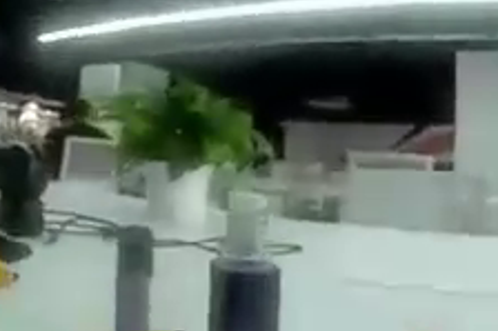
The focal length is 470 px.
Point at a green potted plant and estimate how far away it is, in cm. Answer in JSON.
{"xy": [181, 132], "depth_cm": 91.9}
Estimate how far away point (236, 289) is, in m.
0.195
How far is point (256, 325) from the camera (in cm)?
19.5
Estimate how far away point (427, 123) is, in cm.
504.7
